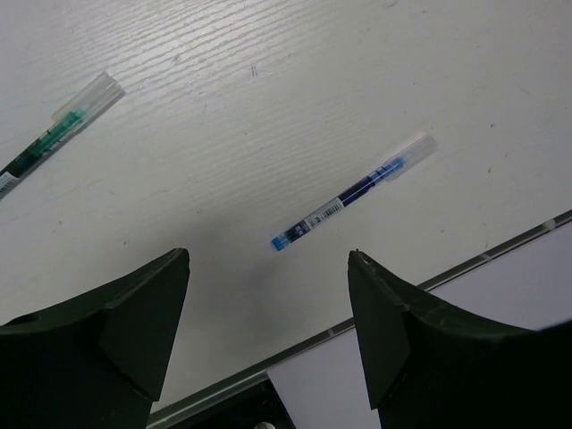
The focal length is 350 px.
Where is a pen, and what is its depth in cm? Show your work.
Pixel: (417, 151)
Edge pixels: (276, 248), (434, 139)
Apparent size = √((434 - 276)² + (248 - 139)²) = 192 px
True size ≈ 14.5 cm
Depth = focal length · true size / apparent size = 350 · 14.5 / 192 = 26.4 cm
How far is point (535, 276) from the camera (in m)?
0.316
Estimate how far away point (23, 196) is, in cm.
21.9
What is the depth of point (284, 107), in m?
0.237
